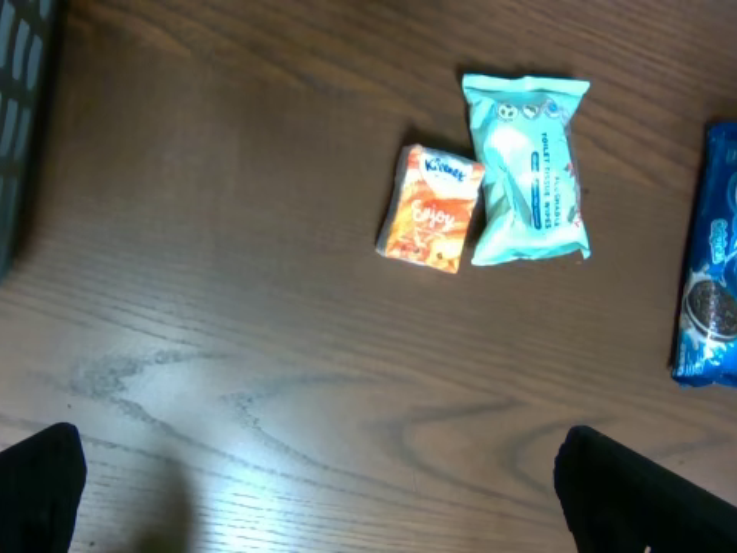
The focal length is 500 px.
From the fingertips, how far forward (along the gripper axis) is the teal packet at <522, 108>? Roughly 25.5 centimetres.
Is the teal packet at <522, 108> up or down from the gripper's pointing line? It's up.
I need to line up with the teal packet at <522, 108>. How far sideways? Roughly 12.9 centimetres to the right.
